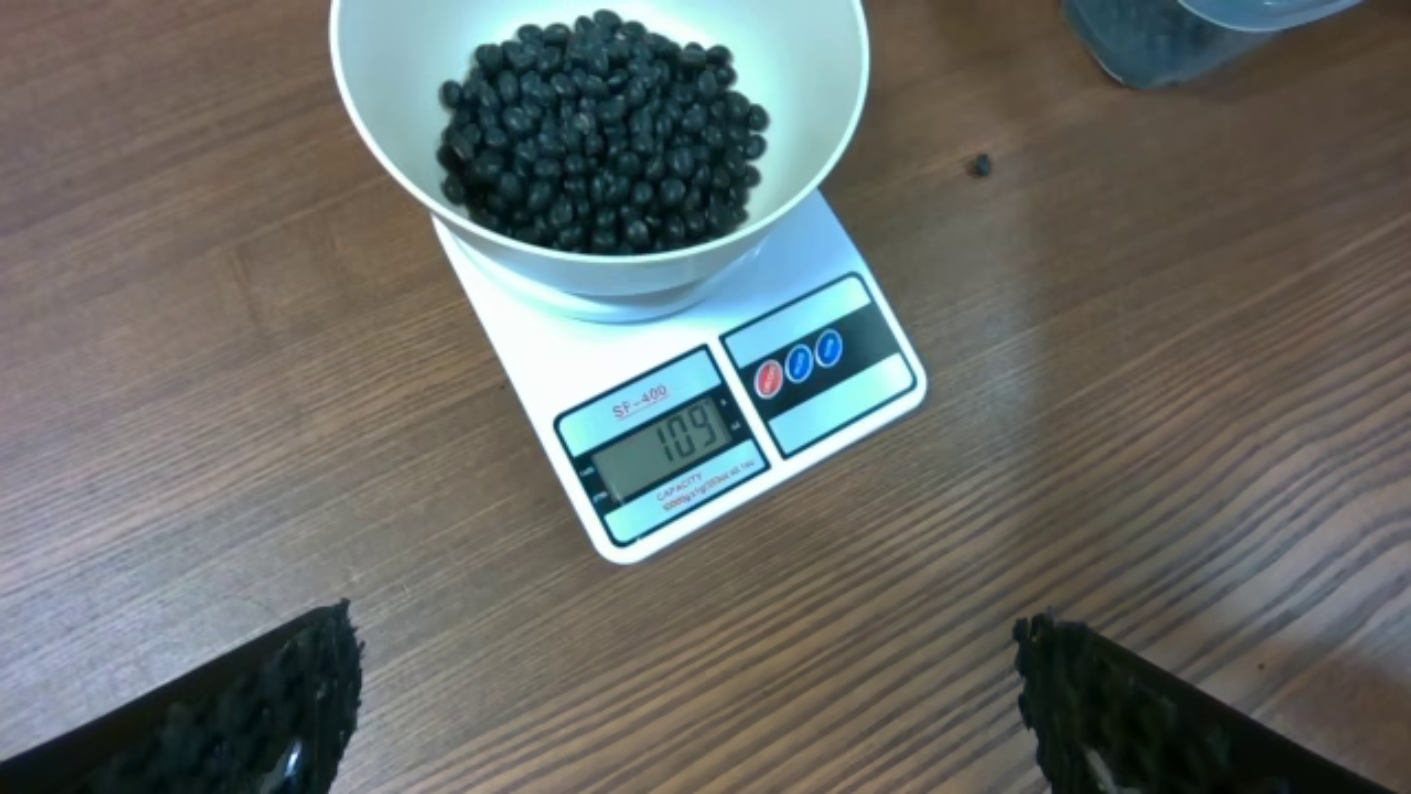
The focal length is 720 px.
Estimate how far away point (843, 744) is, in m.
0.27
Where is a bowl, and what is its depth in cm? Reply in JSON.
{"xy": [404, 43], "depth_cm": 24.4}
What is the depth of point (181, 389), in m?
0.28
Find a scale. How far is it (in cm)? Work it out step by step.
Pixel: (697, 387)
Edges: (520, 400), (847, 236)
Span in pixels = √((847 - 520)² + (400 - 236)²) = 366 px
Physical span ≈ 15.1 cm
Distance = focal length · physical span / span in pixels = 720 · 15.1 / 366 = 29.7 cm
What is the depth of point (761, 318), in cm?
29.0
